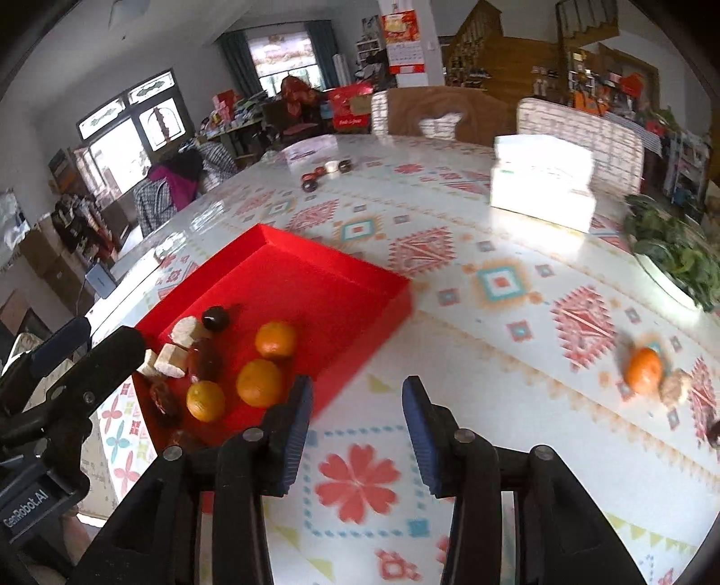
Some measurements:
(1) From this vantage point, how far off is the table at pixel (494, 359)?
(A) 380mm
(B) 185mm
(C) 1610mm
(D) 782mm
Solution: B
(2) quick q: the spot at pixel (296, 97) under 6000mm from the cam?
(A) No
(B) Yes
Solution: B
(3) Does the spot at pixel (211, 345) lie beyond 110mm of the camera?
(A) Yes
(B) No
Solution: A
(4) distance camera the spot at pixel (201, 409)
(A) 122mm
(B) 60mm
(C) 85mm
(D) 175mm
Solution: D
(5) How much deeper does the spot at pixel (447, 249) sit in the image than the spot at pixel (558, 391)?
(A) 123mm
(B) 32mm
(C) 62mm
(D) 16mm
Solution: A
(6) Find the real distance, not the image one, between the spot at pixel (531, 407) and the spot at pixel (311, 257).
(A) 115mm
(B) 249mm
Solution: B
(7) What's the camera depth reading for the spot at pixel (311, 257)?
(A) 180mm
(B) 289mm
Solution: B
